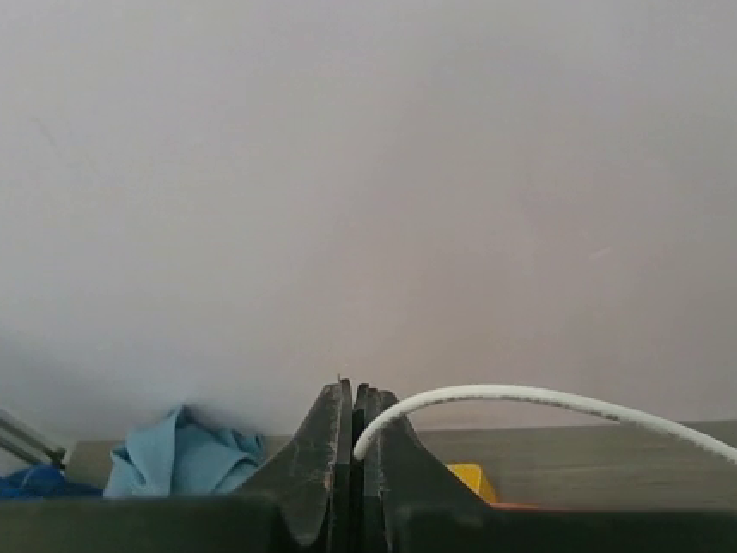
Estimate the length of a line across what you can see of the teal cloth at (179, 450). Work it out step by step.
Physical span ~ 13.6 cm
Endpoints: (112, 453), (262, 448)
Span in pixels = sqrt((262 - 112)**2 + (453 - 448)**2) = 150 px
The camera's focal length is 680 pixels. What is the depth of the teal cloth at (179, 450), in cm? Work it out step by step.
Distance from the camera = focal length * physical span / span in pixels = 680 * 13.6 / 150 = 61.7 cm
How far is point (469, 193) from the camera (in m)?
0.37
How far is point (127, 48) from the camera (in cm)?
33.0
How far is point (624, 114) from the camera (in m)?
0.31
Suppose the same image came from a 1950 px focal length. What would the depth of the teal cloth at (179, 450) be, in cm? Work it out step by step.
Distance from the camera = focal length * physical span / span in pixels = 1950 * 13.6 / 150 = 176.8 cm
